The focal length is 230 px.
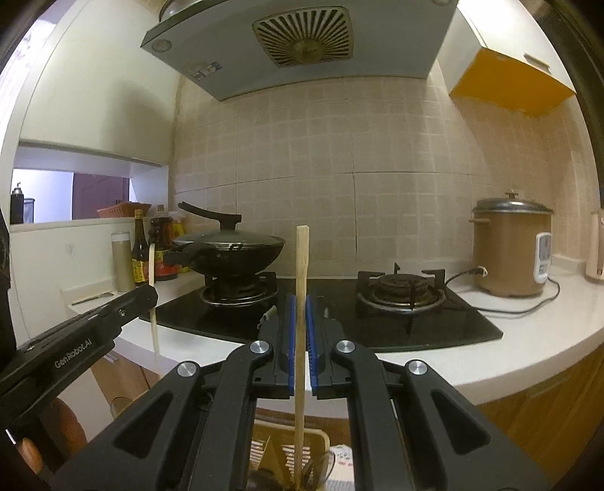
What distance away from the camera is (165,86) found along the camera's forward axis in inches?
30.88

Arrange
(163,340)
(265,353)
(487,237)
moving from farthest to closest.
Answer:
(487,237) → (163,340) → (265,353)

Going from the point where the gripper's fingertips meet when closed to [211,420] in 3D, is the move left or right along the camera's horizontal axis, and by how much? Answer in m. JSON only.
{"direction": "left", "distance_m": 0.026}

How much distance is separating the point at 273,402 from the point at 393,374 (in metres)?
0.25

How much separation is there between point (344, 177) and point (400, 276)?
16.01 inches

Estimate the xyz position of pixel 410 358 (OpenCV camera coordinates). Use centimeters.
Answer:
(15.3, 15.8, 27.2)

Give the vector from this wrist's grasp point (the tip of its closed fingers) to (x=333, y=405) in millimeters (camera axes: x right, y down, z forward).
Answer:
(38, 156, 101)

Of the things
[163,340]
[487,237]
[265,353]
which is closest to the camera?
[265,353]

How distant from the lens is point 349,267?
2.659 ft

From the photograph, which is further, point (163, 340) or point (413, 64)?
point (413, 64)

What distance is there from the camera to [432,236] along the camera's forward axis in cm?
73.0

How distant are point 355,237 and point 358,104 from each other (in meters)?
0.50

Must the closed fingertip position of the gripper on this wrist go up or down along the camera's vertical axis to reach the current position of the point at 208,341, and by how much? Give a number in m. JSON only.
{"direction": "down", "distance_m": 0.127}

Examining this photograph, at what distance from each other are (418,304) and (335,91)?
0.79 m

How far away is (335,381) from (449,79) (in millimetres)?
1035

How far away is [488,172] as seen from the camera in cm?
64.1

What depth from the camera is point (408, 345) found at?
0.994 feet

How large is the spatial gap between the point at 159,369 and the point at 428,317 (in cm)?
49.7

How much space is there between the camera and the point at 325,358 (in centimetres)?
7.9

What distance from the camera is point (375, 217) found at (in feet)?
2.53

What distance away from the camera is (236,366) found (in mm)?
70

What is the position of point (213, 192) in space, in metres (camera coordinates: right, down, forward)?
(-0.361, -0.221, 0.902)

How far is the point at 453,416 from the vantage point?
45 millimetres

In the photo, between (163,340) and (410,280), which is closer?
(163,340)

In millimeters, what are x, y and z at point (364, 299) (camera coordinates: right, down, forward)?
(144, 122, 507)

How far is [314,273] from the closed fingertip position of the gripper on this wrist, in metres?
0.72
